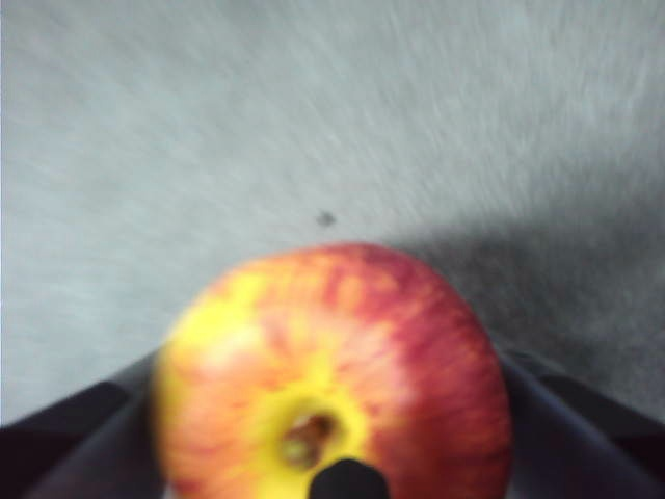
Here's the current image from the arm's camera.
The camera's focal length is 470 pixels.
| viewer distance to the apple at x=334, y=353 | 3.0 inches |
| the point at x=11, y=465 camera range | 2.4 inches |
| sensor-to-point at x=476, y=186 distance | 5.6 inches |
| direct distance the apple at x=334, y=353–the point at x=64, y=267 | 4.7 inches |
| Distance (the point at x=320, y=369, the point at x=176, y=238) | 3.7 inches |
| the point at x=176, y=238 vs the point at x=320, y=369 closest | the point at x=320, y=369 |
